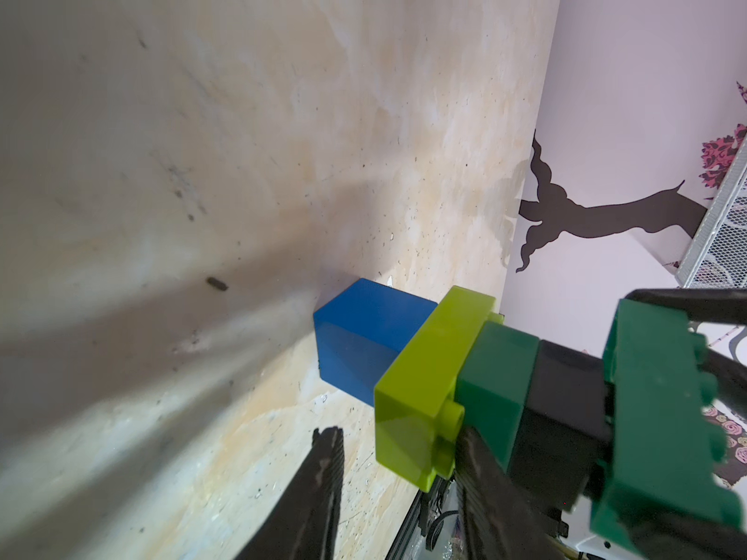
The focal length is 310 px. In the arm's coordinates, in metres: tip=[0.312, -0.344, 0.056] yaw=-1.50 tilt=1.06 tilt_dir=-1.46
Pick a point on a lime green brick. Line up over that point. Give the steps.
Lime green brick: at (417, 411)
Where the gripper would land: (394, 446)
Error right in the picture ≈ 0.000 m
Error up in the picture ≈ 0.018 m
Picture right, in the arm's axes = (cos(yaw), sin(yaw)) = (cos(-1.50), sin(-1.50)) = (0.071, -0.997)
Picture up, in the arm's axes = (-sin(yaw), cos(yaw)) = (0.997, 0.071)
Move = error right × picture right + error up × picture up = 0.000 × (0.071, -0.997) + 0.018 × (0.997, 0.071) = (0.018, 0.001) m
Goal = tip + move = (0.312, -0.344) + (0.018, 0.001) = (0.330, -0.343) m
Length of the move = √(0.018² + 0.001²) = 0.018 m
Lined up to begin with (within 0.02 m)? 0.018 < 0.02, so yes
